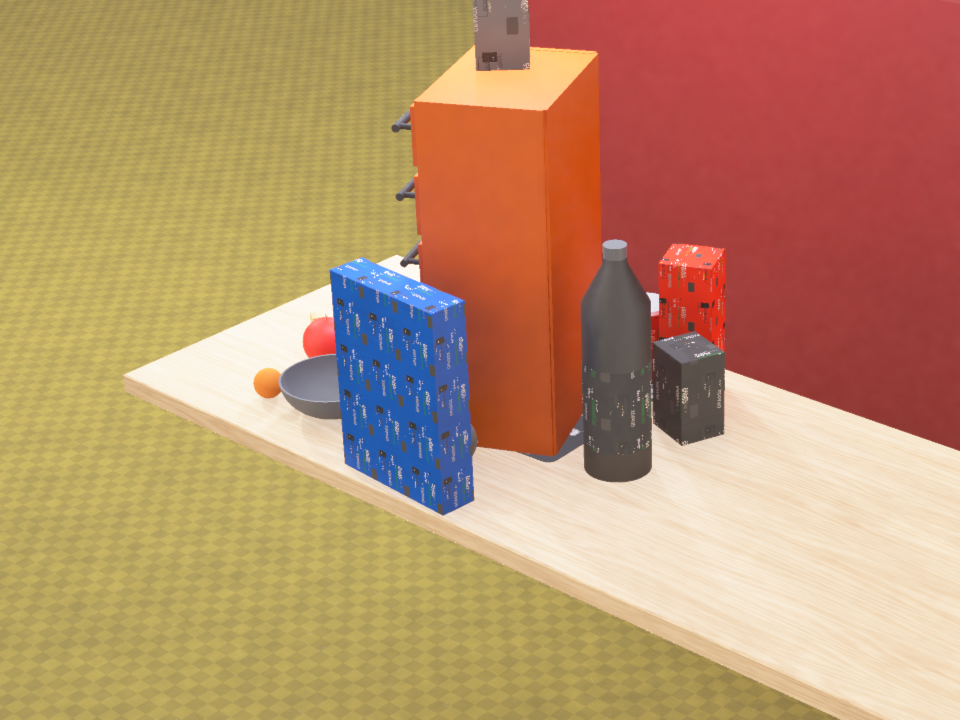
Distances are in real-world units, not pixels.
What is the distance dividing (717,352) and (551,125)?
15.35 inches

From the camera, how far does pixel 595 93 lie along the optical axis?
9.098 feet

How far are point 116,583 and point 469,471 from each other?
1344mm

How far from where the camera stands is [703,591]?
8.119ft

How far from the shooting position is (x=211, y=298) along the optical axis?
4.924 meters

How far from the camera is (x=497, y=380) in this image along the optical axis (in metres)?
2.758

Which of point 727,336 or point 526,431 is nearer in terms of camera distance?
point 526,431

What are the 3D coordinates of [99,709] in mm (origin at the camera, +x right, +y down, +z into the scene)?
(-620, 570, 3468)

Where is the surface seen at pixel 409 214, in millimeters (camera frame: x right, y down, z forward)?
(-177, -365, 5338)

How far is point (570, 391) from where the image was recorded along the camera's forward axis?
9.234ft

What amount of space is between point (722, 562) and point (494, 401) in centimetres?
40.8

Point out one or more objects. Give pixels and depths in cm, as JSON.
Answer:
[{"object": "ball", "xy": [267, 383], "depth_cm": 294.1}]

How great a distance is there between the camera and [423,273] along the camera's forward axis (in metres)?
2.742

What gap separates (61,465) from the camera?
4.224m

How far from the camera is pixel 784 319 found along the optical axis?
10.904 ft

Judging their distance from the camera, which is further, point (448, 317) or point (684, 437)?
point (684, 437)

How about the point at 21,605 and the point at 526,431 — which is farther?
the point at 21,605

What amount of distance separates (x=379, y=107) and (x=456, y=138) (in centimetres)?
348.9
